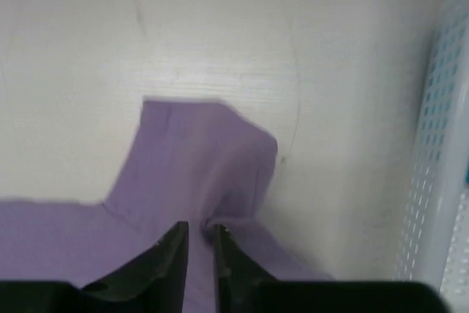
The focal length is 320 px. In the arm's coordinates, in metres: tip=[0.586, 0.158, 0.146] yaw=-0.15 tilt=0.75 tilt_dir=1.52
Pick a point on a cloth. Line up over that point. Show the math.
Cloth: pixel (199, 167)
Spot straight below the gripper: (216, 196)
Error right in the picture ≈ -0.015 m
Error up in the picture ≈ 0.024 m
Picture right, in the arm's axes = (cos(yaw), sin(yaw)) = (cos(-0.15), sin(-0.15)) = (0.989, -0.149)
Picture up, in the arm's axes = (-sin(yaw), cos(yaw)) = (0.149, 0.989)
Move = error right * picture right + error up * picture up = -0.015 * (0.989, -0.149) + 0.024 * (0.149, 0.989) = (-0.011, 0.026) m
Goal = tip + move = (0.586, 0.158) + (-0.011, 0.026) = (0.575, 0.184) m
Length of the move = sqrt((-0.011)^2 + 0.026^2) = 0.028 m
Already lined up (within 0.02 m)? 0.028 >= 0.02, so no
